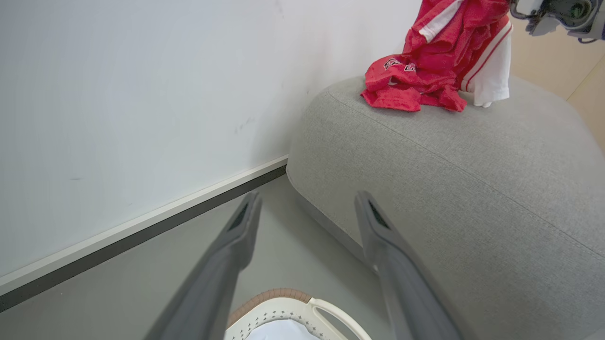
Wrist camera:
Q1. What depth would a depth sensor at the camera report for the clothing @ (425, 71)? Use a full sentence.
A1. In camera coordinates, the clothing @ (425, 71) has a depth of 394mm.

